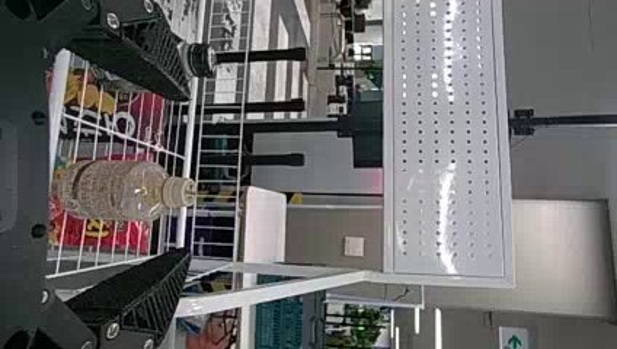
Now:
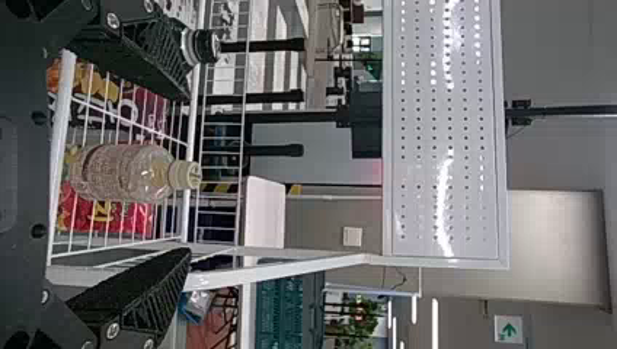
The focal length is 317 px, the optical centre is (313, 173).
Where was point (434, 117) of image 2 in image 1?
[436, 129]
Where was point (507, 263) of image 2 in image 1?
[513, 282]
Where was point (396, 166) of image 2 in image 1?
[397, 179]
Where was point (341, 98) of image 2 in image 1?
[342, 106]
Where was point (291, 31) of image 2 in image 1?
[293, 40]
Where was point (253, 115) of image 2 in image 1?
[254, 125]
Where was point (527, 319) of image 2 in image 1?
[533, 330]
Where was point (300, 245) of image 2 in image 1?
[300, 259]
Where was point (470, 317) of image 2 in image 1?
[474, 329]
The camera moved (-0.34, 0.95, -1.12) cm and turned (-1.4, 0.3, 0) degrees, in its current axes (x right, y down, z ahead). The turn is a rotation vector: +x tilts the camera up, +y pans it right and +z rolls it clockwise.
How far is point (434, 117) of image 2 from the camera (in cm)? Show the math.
Same point in image 1: (436, 129)
Lens distortion: small
Without the rotation = (436, 129) rotated by (1.4, -0.3, 0) degrees = (435, 121)
Shift in y = 121 - 117 = 4 px, too small to triangulate
Estimated depth ≈ 51.4 cm
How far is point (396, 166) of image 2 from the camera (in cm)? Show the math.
Same point in image 1: (397, 179)
Lens distortion: small
Without the rotation = (397, 179) rotated by (1.4, -0.3, 0) degrees = (395, 171)
Shift in y = 171 - 166 = 5 px, too small to triangulate
Estimated depth ≈ 50.6 cm
